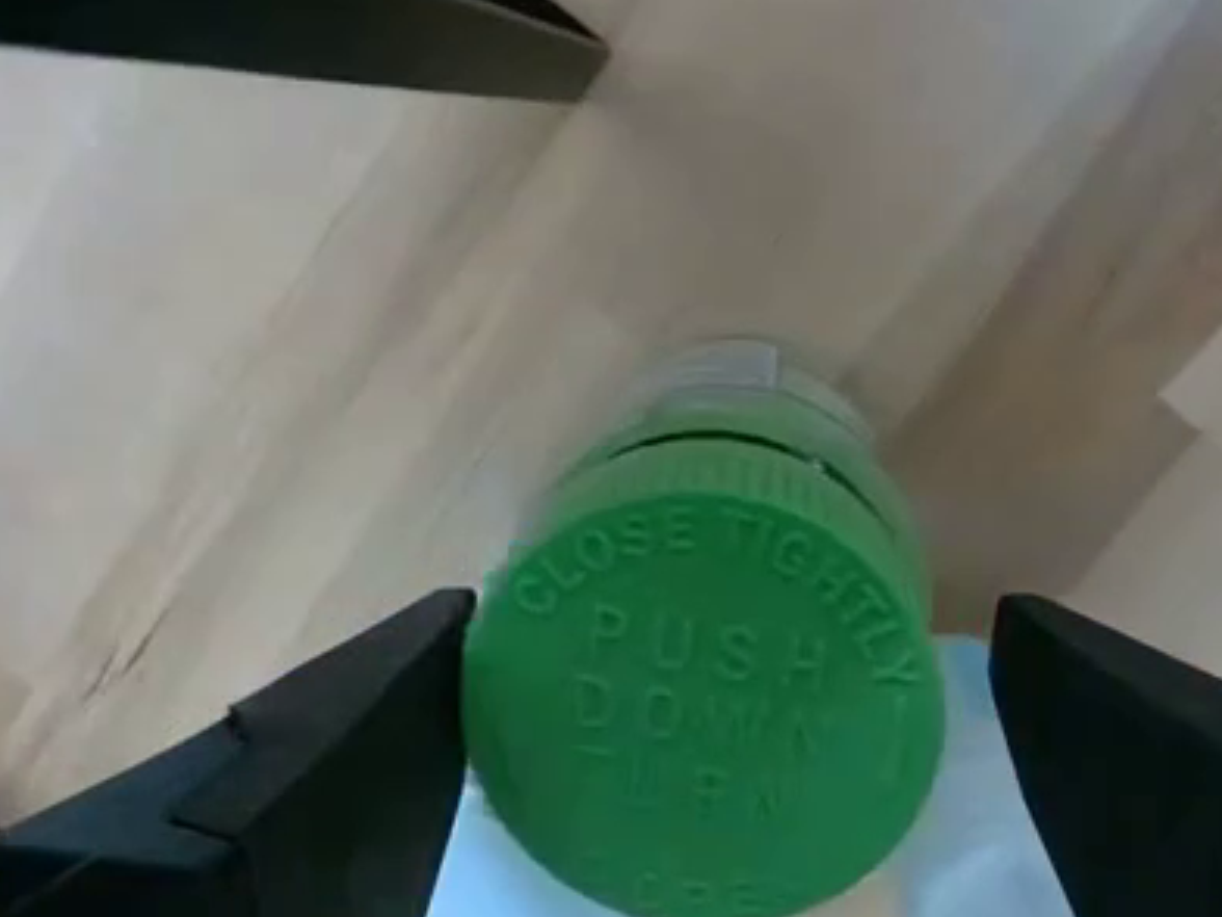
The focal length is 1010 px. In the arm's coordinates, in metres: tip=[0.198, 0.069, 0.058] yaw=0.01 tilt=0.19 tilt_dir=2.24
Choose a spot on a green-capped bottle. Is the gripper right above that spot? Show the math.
Green-capped bottle: pixel (706, 715)
Where the gripper would land: (757, 643)
Gap right in the picture ~ -0.004 m
Gap up in the picture ~ 0.001 m
Picture right, in the arm's axes = (cos(yaw), sin(yaw)) = (cos(0.01), sin(0.01)) = (1.000, 0.010)
Picture up, in the arm's axes = (-sin(yaw), cos(yaw)) = (-0.010, 1.000)
Move = gap right * picture right + gap up * picture up = -0.004 * (1.000, 0.010) + 0.001 * (-0.010, 1.000) = (-0.004, 0.001) m
Goal = tip + move = (0.198, 0.069) + (-0.004, 0.001) = (0.194, 0.070) m
Distance to move = sqrt((-0.004)**2 + 0.001**2) = 0.004 m
Lined up (within 0.02 m)? 0.004 < 0.02, so yes
